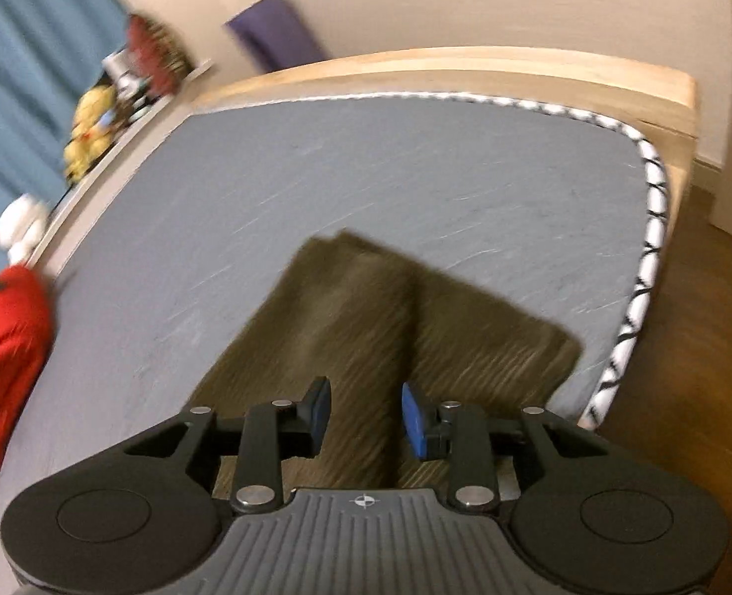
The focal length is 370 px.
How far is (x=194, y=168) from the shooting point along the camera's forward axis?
2.598 ft

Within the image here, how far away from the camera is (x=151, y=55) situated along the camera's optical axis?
98.9 cm

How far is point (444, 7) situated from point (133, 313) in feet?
2.972

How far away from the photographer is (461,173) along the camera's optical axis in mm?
378

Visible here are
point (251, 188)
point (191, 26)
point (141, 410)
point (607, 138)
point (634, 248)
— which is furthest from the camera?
point (191, 26)

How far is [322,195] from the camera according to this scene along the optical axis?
1.532ft

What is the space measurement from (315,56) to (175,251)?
0.860 metres

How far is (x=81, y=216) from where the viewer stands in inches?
43.03

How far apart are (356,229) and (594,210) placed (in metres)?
0.246

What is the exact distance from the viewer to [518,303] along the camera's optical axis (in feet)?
0.897

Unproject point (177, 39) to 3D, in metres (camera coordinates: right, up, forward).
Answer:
(-0.725, 0.987, 1.030)

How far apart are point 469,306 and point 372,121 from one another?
0.368 m

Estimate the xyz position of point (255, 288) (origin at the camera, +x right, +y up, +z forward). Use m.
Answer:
(-0.131, 0.011, 0.428)

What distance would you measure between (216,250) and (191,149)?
59.9cm

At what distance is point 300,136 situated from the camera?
0.601m

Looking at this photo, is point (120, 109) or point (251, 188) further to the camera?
point (120, 109)

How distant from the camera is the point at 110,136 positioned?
1.154 metres

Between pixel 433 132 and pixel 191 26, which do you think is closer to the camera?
pixel 433 132

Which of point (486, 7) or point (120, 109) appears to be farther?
point (120, 109)

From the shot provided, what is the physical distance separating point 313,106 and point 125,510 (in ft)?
2.433

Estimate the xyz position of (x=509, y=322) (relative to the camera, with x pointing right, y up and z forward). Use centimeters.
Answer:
(10.5, -1.8, 25.8)

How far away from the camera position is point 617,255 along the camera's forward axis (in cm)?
24.9

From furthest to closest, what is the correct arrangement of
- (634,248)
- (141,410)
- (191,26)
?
(191,26), (141,410), (634,248)
